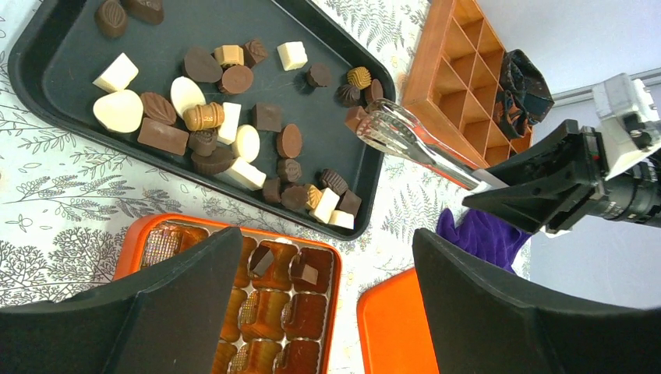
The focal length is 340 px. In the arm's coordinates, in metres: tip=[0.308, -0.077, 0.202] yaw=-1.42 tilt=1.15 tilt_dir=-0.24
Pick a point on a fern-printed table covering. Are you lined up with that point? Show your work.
Fern-printed table covering: at (79, 190)
Spot straight below the gripper: (189, 234)
Error right in the picture ≈ -0.081 m
Error up in the picture ≈ 0.032 m
Picture right, in the arm's axes = (cos(yaw), sin(yaw)) = (cos(-1.42), sin(-1.42)) = (0.150, -0.989)
Picture up, in the arm's axes = (-sin(yaw), cos(yaw)) = (0.989, 0.150)
Move = error right * picture right + error up * picture up = -0.081 * (0.150, -0.989) + 0.032 * (0.989, 0.150) = (0.019, 0.085) m
New position = tip + move = (0.308, -0.077) + (0.019, 0.085) = (0.327, 0.008) m
Length of the move = sqrt(0.019^2 + 0.085^2) = 0.087 m
Lined up (within 0.02 m)? 0.087 >= 0.02, so no
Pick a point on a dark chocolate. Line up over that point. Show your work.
Dark chocolate: at (161, 136)
Spot straight below the gripper: (189, 234)
Error right in the picture ≈ -0.032 m
Error up in the picture ≈ 0.078 m
Picture right, in the arm's axes = (cos(yaw), sin(yaw)) = (cos(-1.42), sin(-1.42)) = (0.150, -0.989)
Picture up, in the arm's axes = (-sin(yaw), cos(yaw)) = (0.989, 0.150)
Move = error right * picture right + error up * picture up = -0.032 * (0.150, -0.989) + 0.078 * (0.989, 0.150) = (0.072, 0.043) m
New position = tip + move = (0.308, -0.077) + (0.072, 0.043) = (0.380, -0.034) m
Length of the move = sqrt(0.072^2 + 0.043^2) = 0.084 m
Lined up already (within 0.02 m)? 0.084 >= 0.02, so no
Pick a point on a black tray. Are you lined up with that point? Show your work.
Black tray: at (62, 54)
Spot straight below the gripper: (189, 234)
Error right in the picture ≈ -0.099 m
Error up in the picture ≈ 0.131 m
Picture right, in the arm's axes = (cos(yaw), sin(yaw)) = (cos(-1.42), sin(-1.42)) = (0.150, -0.989)
Picture up, in the arm's axes = (-sin(yaw), cos(yaw)) = (0.989, 0.150)
Move = error right * picture right + error up * picture up = -0.099 * (0.150, -0.989) + 0.131 * (0.989, 0.150) = (0.115, 0.118) m
New position = tip + move = (0.308, -0.077) + (0.115, 0.118) = (0.423, 0.041) m
Length of the move = sqrt(0.115^2 + 0.118^2) = 0.165 m
Lined up (within 0.02 m)? 0.165 >= 0.02, so no
